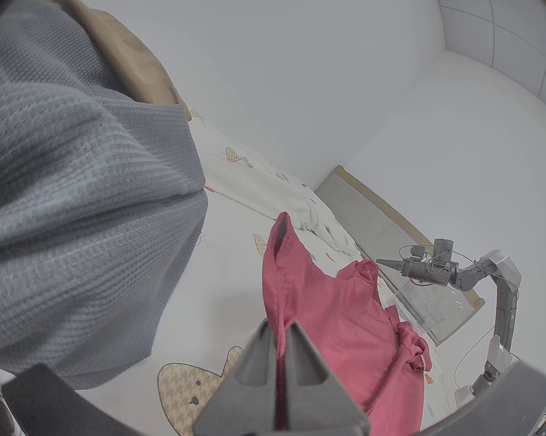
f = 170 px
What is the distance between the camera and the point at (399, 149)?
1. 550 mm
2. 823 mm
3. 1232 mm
3
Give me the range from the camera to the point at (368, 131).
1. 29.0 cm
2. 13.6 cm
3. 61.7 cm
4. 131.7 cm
4
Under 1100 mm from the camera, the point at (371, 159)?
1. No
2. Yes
1
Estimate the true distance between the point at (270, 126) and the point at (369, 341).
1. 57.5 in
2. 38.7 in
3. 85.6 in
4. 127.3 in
2
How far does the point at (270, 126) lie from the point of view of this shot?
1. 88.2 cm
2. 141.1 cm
1
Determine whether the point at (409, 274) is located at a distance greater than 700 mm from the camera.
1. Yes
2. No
2
